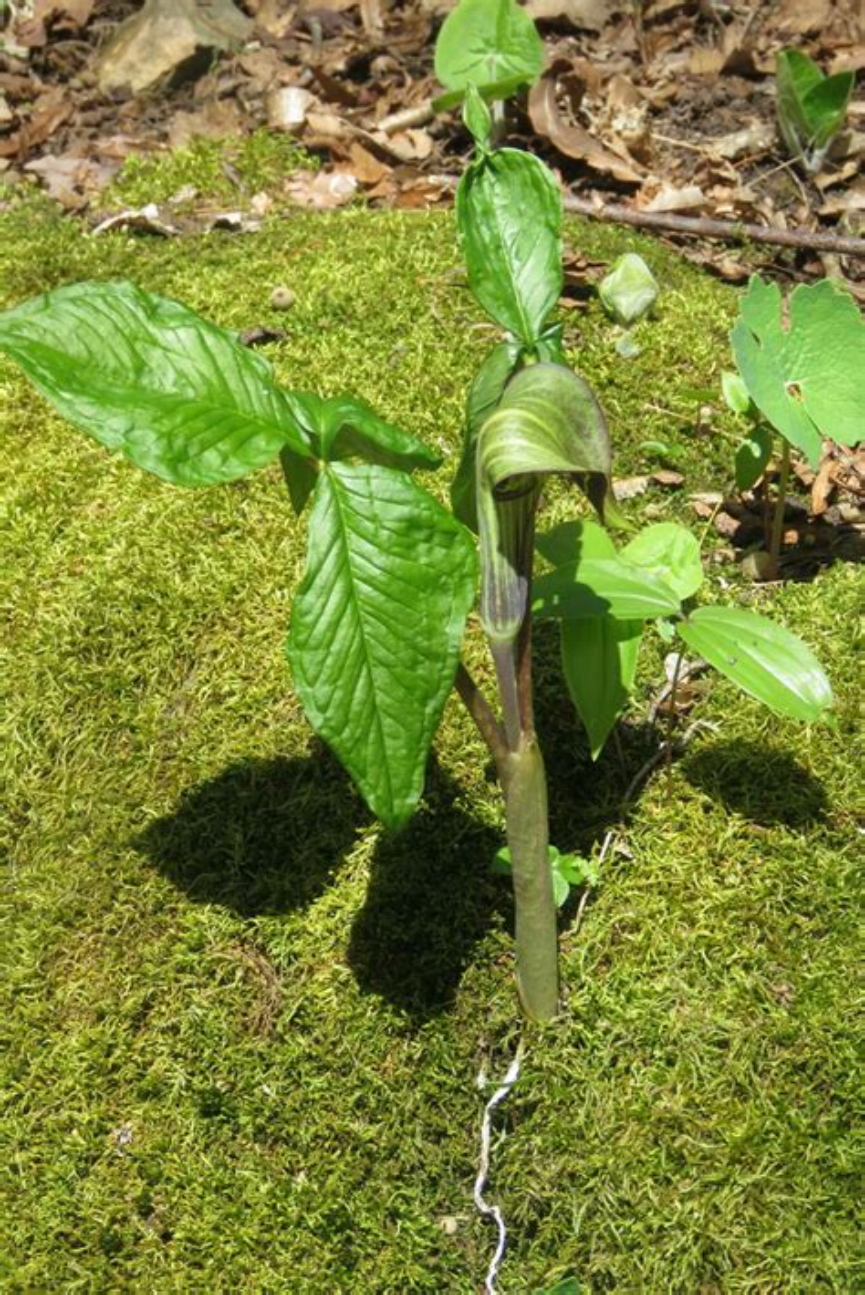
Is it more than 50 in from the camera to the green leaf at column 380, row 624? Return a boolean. False
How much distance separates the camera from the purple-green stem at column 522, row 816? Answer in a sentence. Seen from the camera, the purple-green stem at column 522, row 816 lies at a depth of 24.0 in.
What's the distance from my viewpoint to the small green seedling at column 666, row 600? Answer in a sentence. From the lens, the small green seedling at column 666, row 600 is about 24.9 in away.
